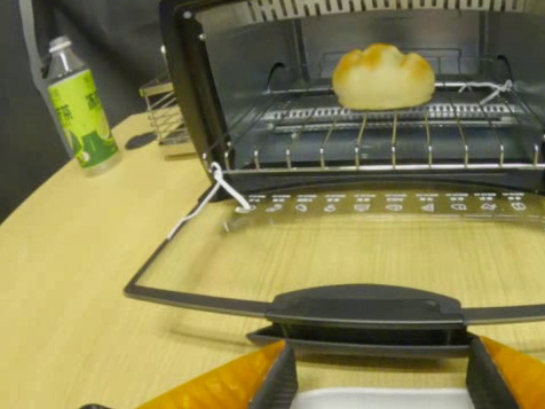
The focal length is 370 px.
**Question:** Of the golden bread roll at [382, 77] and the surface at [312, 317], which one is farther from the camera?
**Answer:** golden bread roll at [382, 77]

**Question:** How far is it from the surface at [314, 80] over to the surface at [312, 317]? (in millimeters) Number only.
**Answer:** 367

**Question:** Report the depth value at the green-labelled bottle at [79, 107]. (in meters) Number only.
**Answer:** 0.412

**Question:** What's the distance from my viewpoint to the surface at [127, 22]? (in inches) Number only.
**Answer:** 23.7

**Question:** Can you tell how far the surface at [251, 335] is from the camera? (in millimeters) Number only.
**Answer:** 173

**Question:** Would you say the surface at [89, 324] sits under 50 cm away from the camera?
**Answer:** Yes.

